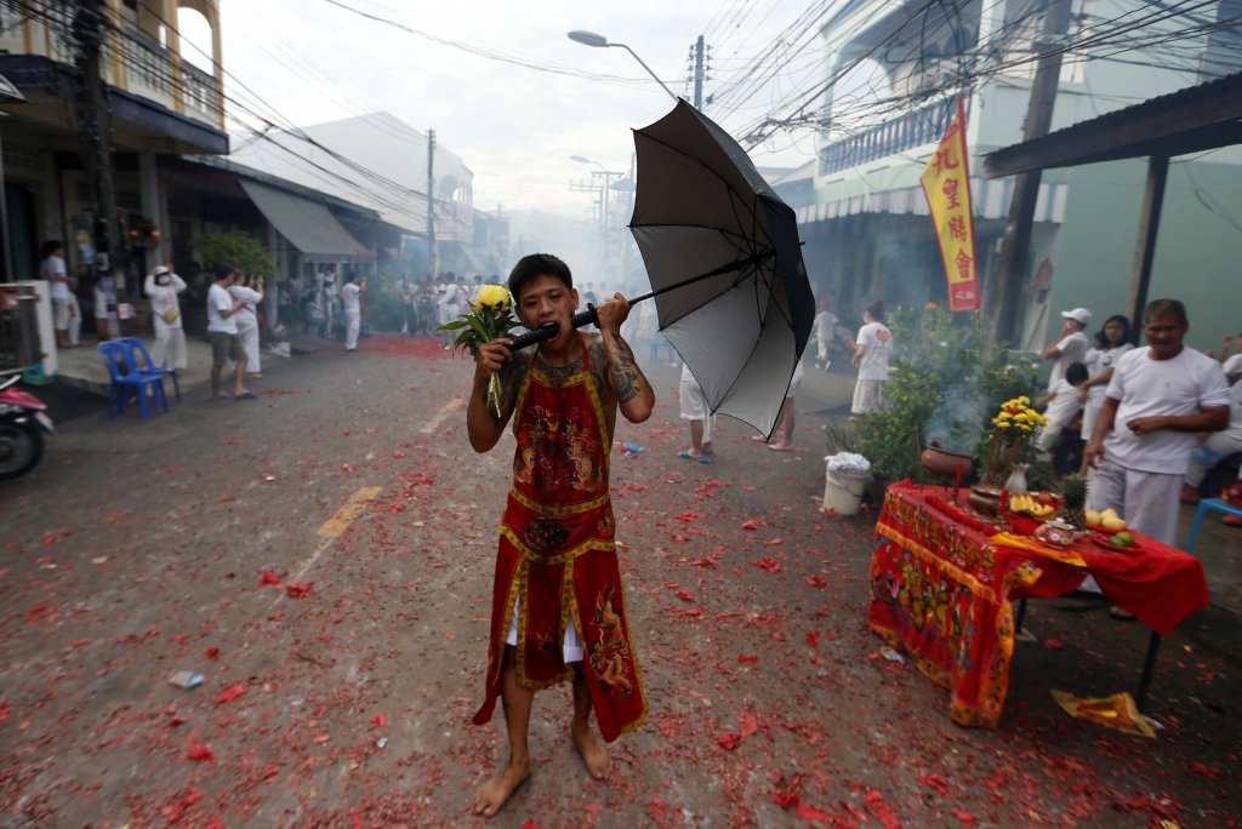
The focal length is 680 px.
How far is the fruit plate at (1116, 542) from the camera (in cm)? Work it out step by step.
Opposite edges: (1093, 541), (1135, 540)
Physical span ≈ 22.1 cm
Apparent span = √((1135 − 1093)² + (541 − 540)²) = 42 px
Depth = focal length × physical span / apparent span = 680 × 22.1 / 42 = 357.8 cm
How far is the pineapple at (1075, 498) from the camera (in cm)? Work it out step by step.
Opposite edges: (1074, 474), (1074, 526)
Physical span ≈ 29.8 cm
Apparent span = 526 − 474 = 52 px
Depth = focal length × physical span / apparent span = 680 × 29.8 / 52 = 389.7 cm
